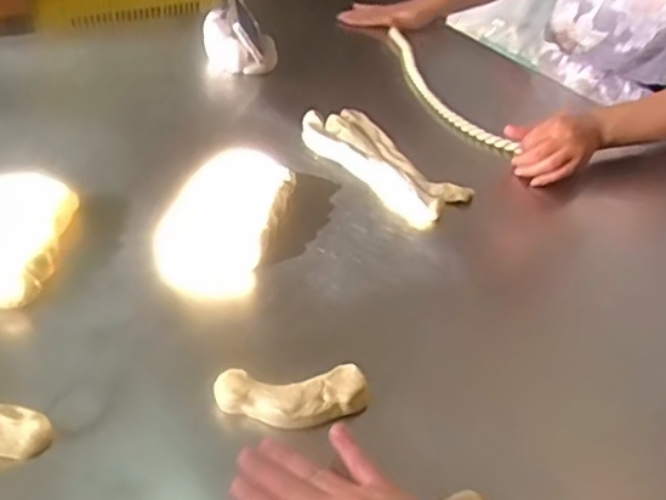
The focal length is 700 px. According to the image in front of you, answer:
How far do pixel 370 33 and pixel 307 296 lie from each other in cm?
69.4

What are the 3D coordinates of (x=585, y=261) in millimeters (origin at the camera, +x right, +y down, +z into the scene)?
(387, 18, 1077)

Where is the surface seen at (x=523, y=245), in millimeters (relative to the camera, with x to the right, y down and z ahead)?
(289, -6, 1066)

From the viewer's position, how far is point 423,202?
0.864 meters

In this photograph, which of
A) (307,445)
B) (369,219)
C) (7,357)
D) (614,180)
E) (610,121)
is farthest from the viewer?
(610,121)

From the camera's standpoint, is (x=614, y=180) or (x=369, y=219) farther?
(x=614, y=180)

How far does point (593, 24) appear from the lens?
114.4cm

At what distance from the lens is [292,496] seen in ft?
1.731

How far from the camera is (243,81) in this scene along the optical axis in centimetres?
109.6

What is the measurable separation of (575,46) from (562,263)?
37.7cm

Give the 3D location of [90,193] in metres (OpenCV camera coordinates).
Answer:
(-0.297, -0.069, 0.861)

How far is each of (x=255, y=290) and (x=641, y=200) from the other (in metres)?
0.565

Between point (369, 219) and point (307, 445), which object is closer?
point (307, 445)

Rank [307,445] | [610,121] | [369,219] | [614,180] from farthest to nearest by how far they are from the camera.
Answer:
1. [610,121]
2. [614,180]
3. [369,219]
4. [307,445]

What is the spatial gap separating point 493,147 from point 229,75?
42.0cm

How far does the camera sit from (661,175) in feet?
3.125

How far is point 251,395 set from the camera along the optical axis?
23.96 inches

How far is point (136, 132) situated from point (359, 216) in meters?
0.308

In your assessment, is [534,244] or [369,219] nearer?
[369,219]

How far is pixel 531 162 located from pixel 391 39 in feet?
1.417

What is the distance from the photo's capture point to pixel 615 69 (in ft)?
3.718

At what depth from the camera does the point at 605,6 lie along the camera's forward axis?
1118mm

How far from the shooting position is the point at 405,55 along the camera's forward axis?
3.944 feet
